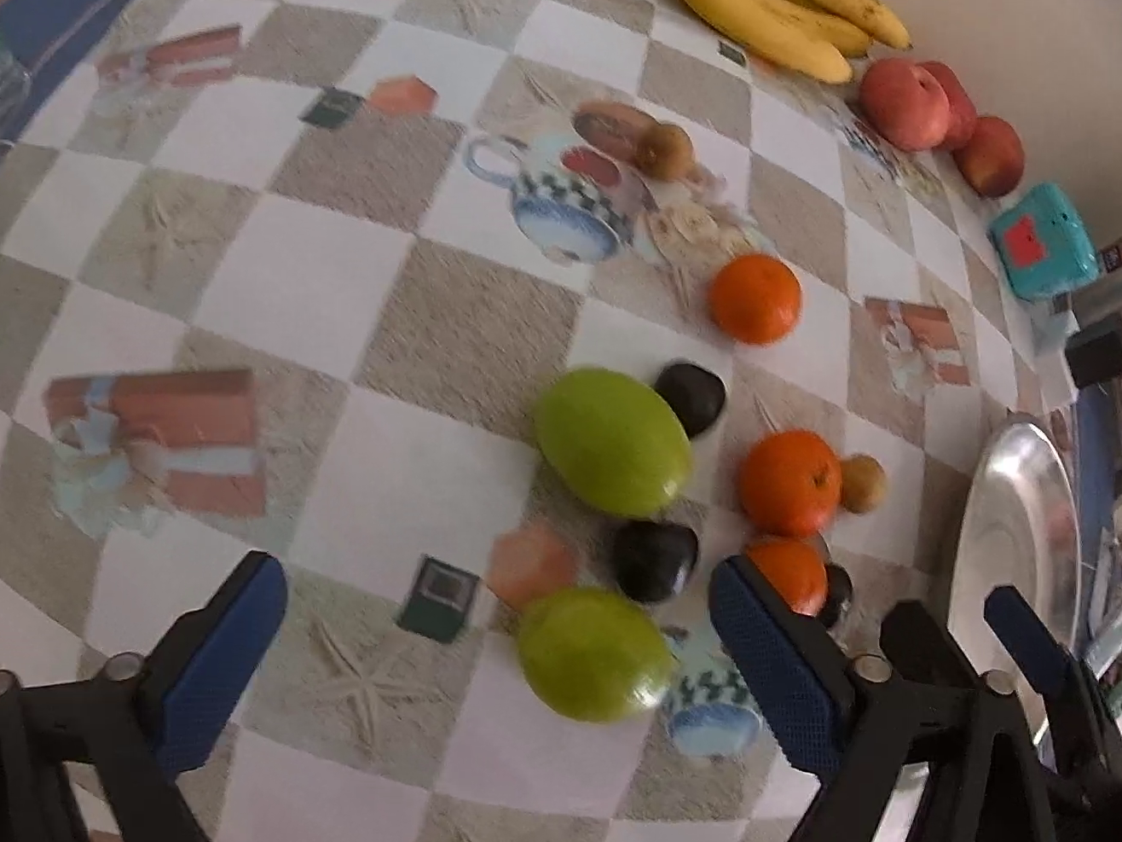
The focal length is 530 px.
[request] Does nudging the small brown fruit at [861, 474] on its left side, as the camera sees it, move it farther or closer, relative to the green fruit at [610, 436]? Return JSON.
[reply] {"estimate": "farther"}
[request] If someone who confuses left with right were asked to point at the object on the right here, which would they point at, the green fruit at [610, 436] or the small brown fruit at [861, 474]? Return JSON.
[reply] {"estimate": "the green fruit"}
